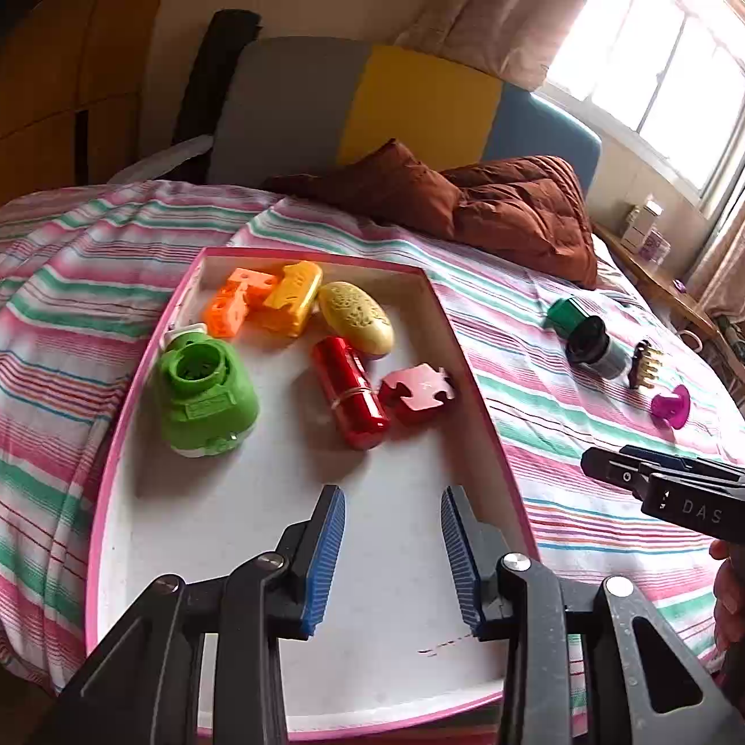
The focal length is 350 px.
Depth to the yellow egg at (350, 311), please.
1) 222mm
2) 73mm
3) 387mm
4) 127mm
1
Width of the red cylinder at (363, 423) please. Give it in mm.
24mm
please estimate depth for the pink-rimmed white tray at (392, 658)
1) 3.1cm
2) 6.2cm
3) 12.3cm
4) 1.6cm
3
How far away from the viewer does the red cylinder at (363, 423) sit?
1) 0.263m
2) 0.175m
2
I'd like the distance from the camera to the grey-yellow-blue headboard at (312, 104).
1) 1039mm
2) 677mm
2
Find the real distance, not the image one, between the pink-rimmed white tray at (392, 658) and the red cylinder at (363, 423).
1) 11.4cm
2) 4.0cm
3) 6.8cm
1
